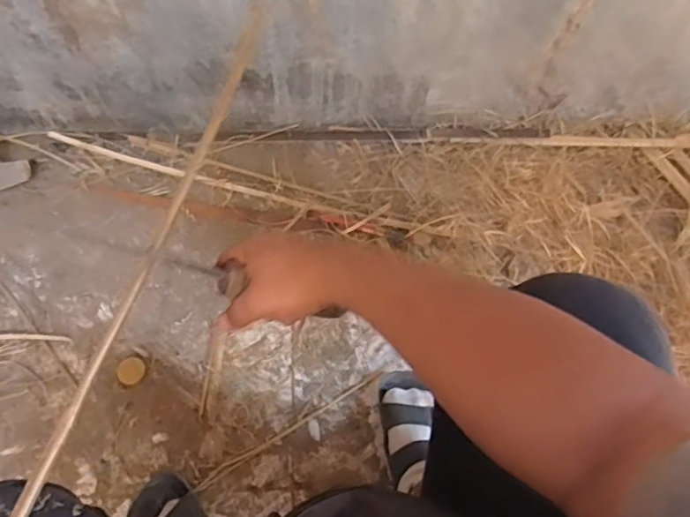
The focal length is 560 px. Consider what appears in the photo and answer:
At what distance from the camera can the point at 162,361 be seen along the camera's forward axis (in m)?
0.81

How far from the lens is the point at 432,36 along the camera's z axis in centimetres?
82.9

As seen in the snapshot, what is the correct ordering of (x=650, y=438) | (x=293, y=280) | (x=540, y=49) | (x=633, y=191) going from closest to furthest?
(x=650, y=438)
(x=293, y=280)
(x=540, y=49)
(x=633, y=191)

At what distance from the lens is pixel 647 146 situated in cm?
98.5

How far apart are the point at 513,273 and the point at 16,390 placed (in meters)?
0.74

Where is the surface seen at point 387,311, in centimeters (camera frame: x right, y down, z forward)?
(3.0, 3.7, 38.9)

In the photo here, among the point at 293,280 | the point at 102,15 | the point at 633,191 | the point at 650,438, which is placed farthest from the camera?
the point at 633,191

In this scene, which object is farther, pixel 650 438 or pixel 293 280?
pixel 293 280

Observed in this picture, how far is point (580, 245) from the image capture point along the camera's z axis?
2.896ft

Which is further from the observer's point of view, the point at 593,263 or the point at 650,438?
the point at 593,263

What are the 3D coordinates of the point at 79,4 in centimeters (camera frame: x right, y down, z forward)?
(-35.3, -33.8, 74.8)

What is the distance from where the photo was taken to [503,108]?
96.8cm

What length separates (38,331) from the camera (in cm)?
82.2

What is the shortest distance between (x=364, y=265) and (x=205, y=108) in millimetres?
659

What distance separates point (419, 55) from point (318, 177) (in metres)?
0.26

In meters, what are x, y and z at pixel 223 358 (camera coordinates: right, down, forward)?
(-0.177, 0.146, 0.820)

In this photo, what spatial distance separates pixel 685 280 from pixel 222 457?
0.73 meters

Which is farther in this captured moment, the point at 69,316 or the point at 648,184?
the point at 648,184

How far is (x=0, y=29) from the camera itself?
0.77 metres

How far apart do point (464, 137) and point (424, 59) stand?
6.64 inches

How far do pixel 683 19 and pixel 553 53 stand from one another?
178 mm

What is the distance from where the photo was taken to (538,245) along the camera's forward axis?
0.89 meters

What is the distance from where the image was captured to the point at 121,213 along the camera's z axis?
90.6cm
